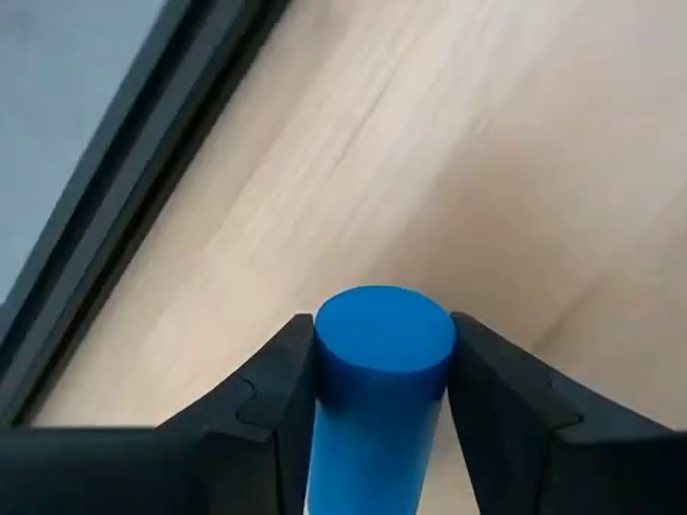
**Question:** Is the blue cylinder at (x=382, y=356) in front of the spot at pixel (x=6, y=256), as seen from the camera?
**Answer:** yes

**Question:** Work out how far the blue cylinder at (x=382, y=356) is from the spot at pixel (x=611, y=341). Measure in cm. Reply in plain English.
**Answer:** Straight-line distance, the blue cylinder at (x=382, y=356) to the spot at pixel (x=611, y=341): 6.9 cm.

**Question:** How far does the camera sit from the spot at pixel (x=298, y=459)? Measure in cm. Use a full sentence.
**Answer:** The distance from the camera to the spot at pixel (x=298, y=459) is 7.5 cm.

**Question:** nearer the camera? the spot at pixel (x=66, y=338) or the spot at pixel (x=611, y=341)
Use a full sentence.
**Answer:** Of the spot at pixel (x=66, y=338) and the spot at pixel (x=611, y=341), the lower depth value goes to the spot at pixel (x=611, y=341).

